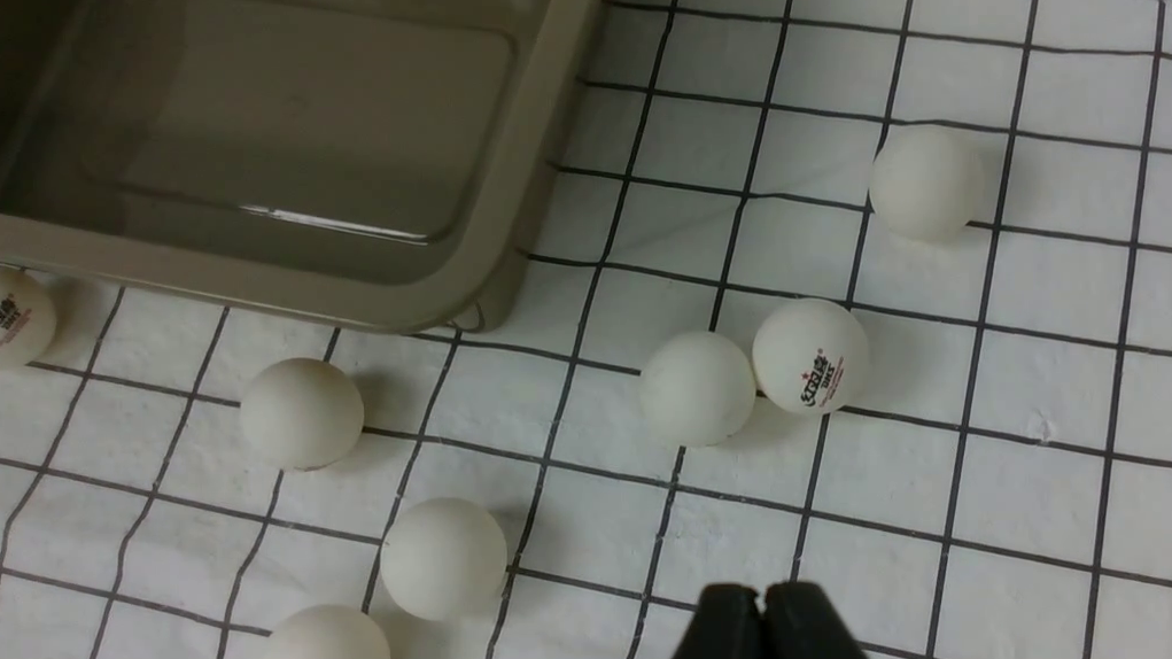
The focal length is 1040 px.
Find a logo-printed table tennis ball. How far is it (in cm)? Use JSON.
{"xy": [812, 365], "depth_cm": 33.5}
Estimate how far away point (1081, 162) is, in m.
0.387
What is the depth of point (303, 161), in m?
0.424
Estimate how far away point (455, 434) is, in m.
0.380
